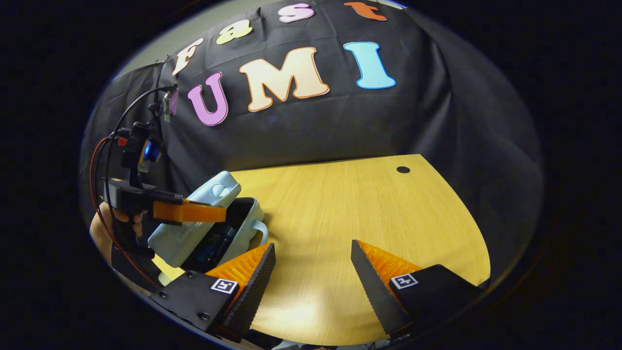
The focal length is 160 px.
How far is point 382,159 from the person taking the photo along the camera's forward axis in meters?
0.69

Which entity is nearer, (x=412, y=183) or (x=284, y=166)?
(x=412, y=183)

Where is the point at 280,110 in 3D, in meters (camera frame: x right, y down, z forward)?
(-0.138, -0.350, 0.634)

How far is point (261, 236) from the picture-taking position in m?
0.41

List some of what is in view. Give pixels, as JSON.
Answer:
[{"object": "suitcase", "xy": [206, 229]}]

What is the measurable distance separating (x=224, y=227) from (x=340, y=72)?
830 millimetres

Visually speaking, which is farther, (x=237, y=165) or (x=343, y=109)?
(x=237, y=165)

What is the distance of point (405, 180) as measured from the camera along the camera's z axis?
518mm

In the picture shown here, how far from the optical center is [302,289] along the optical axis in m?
0.25

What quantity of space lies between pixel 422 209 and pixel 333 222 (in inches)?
10.97

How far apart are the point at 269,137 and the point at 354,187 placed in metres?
0.47

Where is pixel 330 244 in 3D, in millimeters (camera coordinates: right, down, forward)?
(47, 185, 355)

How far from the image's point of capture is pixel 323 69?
532mm

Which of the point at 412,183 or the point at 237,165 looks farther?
the point at 237,165

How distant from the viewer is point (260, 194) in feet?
1.97

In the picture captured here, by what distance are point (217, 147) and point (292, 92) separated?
52.2cm

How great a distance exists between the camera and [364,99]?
585 mm

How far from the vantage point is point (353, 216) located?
0.43 metres
